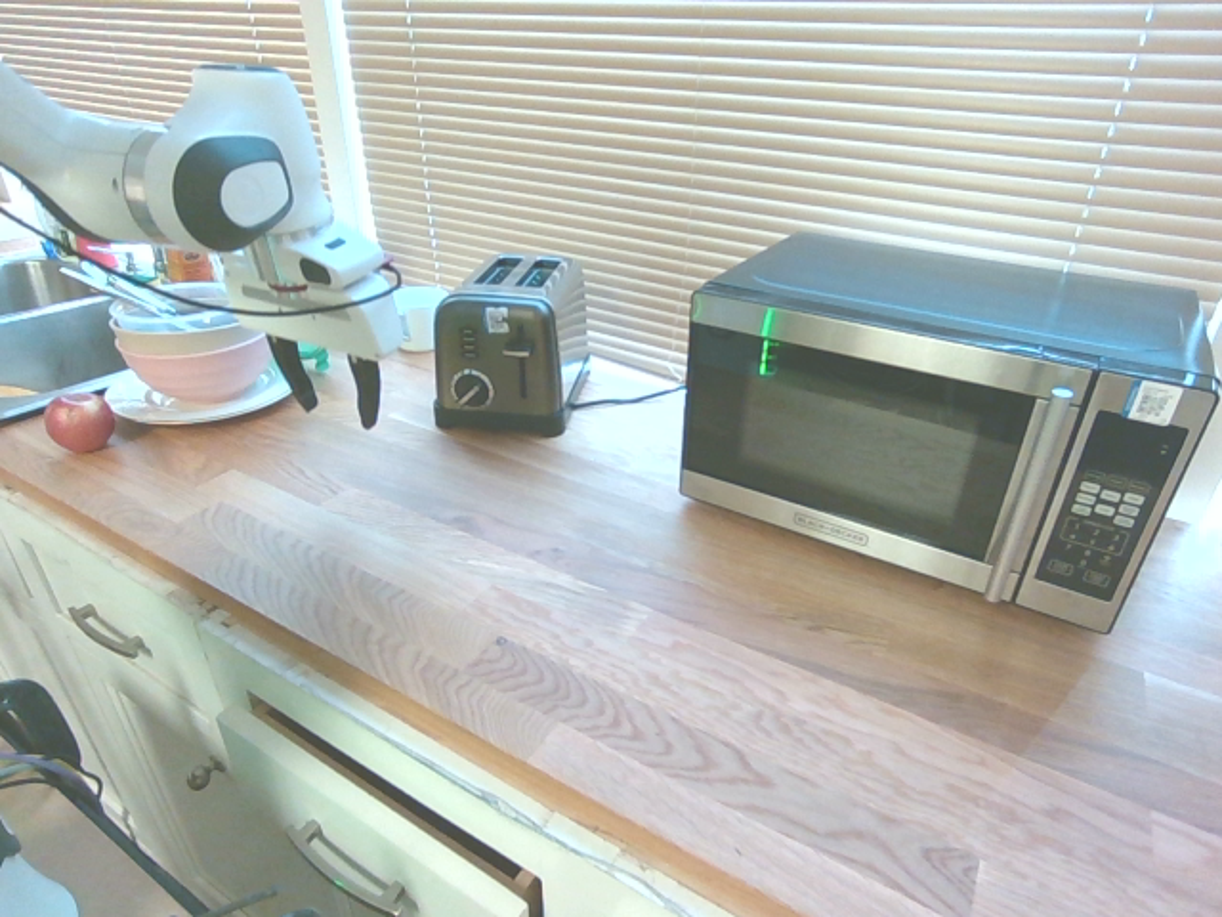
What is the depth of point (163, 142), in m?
0.57
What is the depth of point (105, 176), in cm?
57.8
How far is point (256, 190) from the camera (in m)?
0.60
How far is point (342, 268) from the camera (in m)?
0.68
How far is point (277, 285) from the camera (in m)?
0.72
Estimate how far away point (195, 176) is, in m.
0.56
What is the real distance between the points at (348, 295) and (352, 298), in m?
0.005
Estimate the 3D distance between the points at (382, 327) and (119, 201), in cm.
22.6
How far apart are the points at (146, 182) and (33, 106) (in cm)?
8.8
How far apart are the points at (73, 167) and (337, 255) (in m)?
0.20
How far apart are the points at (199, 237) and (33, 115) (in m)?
0.13
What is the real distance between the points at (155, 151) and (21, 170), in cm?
10.2
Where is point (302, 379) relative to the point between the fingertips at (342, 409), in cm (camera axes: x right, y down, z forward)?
-4.0, -3.3, -1.0
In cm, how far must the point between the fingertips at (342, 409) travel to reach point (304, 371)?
5.7
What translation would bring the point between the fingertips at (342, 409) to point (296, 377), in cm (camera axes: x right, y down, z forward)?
-4.5, -3.5, -1.4
